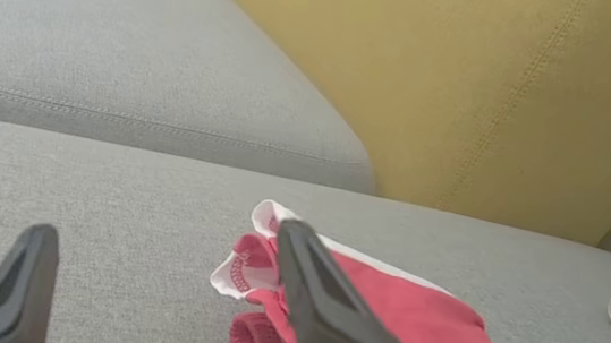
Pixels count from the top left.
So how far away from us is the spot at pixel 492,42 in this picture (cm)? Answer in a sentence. In this image, the depth of the spot at pixel 492,42 is roughly 70.3 centimeters.
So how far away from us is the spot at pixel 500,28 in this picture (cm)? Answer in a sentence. In this image, the depth of the spot at pixel 500,28 is roughly 69.8 centimeters.
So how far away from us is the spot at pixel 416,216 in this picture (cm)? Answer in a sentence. In this image, the depth of the spot at pixel 416,216 is roughly 52.2 centimeters.
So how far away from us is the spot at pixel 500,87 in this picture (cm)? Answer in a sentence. In this image, the depth of the spot at pixel 500,87 is roughly 69.2 centimeters.
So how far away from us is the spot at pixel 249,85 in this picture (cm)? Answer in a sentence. In this image, the depth of the spot at pixel 249,85 is roughly 70.9 centimeters.
